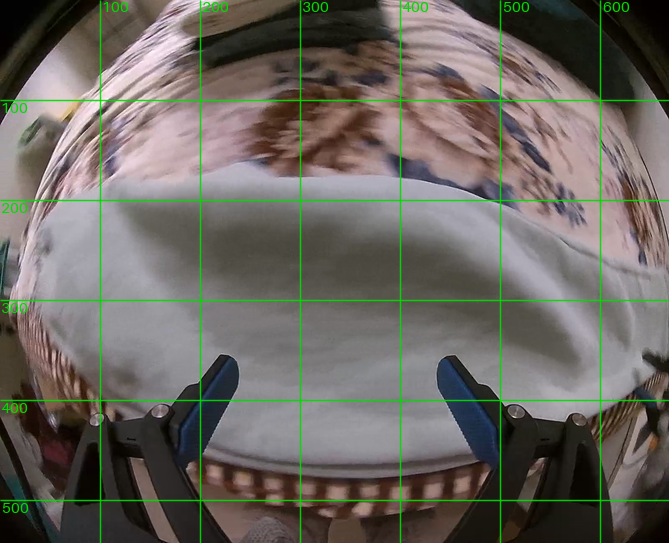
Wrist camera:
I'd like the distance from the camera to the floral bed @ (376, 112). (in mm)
230 millimetres.
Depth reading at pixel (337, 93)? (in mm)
239 millimetres.
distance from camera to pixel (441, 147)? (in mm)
217 millimetres.
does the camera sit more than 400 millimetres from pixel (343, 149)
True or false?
False.
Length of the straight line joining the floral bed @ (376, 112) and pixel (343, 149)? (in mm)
68 millimetres.
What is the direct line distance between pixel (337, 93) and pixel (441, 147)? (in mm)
137 millimetres.
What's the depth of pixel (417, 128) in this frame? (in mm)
223 millimetres.
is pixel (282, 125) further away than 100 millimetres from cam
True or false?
True.
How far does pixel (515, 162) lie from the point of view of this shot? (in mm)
213 millimetres.
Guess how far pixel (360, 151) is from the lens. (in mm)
220 millimetres.
